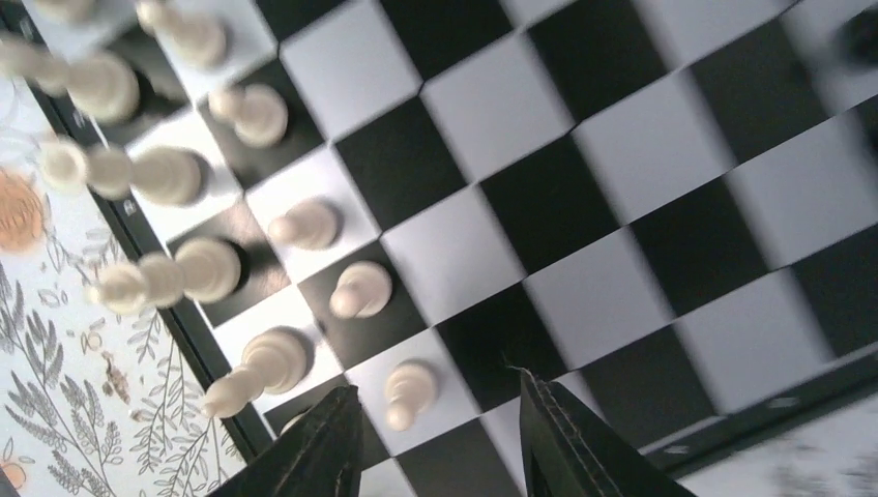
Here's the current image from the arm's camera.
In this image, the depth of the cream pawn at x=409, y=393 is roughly 0.13 m.
